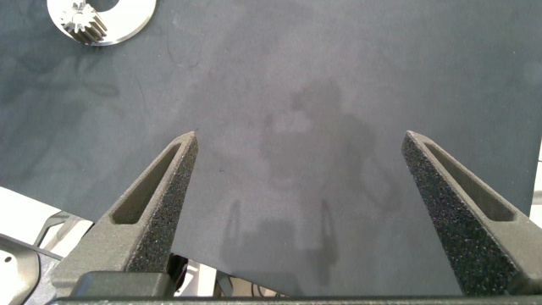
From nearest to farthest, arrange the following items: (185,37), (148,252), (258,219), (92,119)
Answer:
(148,252)
(258,219)
(92,119)
(185,37)

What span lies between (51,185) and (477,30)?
58.0cm

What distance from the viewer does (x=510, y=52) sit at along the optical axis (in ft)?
1.200

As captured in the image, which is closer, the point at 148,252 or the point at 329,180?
the point at 148,252

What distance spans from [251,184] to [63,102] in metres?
0.261

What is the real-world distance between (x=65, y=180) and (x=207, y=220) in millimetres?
178

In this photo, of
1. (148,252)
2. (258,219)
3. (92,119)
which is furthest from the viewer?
(92,119)

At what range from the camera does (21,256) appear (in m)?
0.347

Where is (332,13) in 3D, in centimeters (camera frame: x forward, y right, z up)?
(37.3, 7.9, 19.1)

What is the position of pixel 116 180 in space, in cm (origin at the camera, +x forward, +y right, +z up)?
(32.4, -18.8, -3.2)

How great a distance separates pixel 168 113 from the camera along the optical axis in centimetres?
34.1

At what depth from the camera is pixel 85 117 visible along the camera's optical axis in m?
0.340

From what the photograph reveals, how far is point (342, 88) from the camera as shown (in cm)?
35.1

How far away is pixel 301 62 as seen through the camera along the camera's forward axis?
35.8 cm

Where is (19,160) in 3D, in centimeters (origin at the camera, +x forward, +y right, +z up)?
(32.8, -30.7, -0.9)

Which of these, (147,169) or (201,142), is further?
(201,142)

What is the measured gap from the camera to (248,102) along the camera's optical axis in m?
0.346

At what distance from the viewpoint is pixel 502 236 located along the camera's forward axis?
7.3 cm

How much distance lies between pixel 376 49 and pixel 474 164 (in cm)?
18.9

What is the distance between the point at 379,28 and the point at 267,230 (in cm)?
30.3

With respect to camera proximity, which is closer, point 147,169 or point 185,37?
point 147,169

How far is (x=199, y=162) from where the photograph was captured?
1.081 feet

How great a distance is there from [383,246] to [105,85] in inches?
15.45
